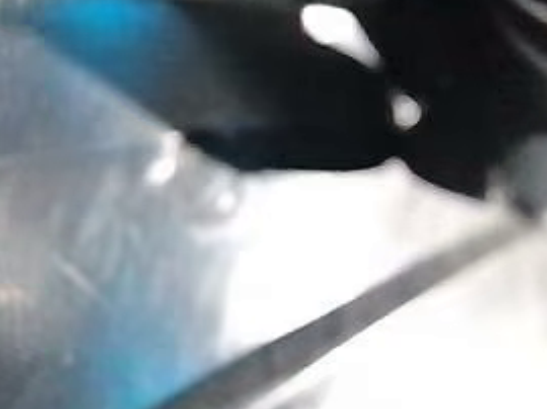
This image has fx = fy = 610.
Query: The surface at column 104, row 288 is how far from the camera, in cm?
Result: 9.2cm
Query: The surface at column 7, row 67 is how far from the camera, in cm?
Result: 8.1cm
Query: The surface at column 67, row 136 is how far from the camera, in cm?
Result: 8.7cm
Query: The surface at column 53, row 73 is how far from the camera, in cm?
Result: 8.6cm
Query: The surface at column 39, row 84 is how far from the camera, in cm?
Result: 8.4cm
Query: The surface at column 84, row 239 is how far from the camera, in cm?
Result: 8.9cm
